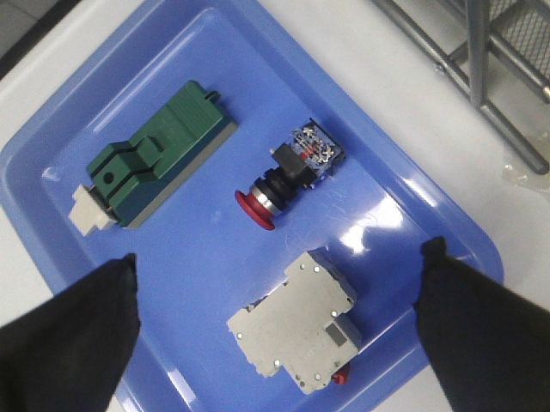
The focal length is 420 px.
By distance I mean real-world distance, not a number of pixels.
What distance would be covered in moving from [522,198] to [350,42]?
0.524 feet

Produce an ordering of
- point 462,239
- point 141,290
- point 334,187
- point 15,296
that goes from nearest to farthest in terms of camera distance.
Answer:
point 462,239
point 334,187
point 141,290
point 15,296

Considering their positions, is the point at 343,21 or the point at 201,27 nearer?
the point at 343,21

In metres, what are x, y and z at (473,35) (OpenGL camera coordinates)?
(0.097, 0.074, -0.209)

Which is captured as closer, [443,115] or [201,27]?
[443,115]

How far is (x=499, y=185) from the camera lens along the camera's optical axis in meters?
0.275

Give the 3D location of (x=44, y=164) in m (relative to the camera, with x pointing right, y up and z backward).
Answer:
(-0.200, 0.020, -0.367)

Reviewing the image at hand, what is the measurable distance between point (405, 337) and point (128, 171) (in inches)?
8.48

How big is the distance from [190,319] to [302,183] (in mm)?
139

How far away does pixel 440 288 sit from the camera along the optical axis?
0.327 feet

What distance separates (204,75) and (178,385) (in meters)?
0.240

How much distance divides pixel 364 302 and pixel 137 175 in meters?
0.181

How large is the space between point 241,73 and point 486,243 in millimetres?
211

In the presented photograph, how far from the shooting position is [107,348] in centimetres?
9.2

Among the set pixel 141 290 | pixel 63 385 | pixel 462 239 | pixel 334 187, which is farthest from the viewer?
pixel 141 290

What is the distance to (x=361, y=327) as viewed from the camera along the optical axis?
28.6 centimetres

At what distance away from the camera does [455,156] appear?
0.934 feet

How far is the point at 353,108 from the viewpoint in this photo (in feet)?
0.909

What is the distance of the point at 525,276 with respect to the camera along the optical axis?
0.264 meters

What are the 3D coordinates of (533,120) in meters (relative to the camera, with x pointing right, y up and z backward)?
(0.166, 0.043, -0.275)

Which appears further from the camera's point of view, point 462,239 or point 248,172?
point 248,172

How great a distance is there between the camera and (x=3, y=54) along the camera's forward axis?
394 millimetres

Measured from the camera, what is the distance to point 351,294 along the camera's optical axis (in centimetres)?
27.0
